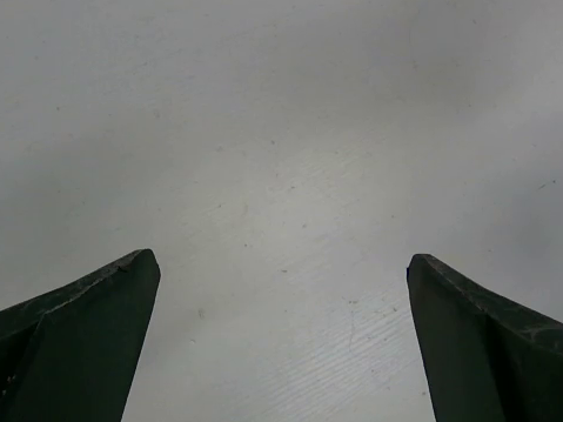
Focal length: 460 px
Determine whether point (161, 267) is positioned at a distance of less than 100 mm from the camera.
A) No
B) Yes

A

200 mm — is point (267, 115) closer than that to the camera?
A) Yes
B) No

B

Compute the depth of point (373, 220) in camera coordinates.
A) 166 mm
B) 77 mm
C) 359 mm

C

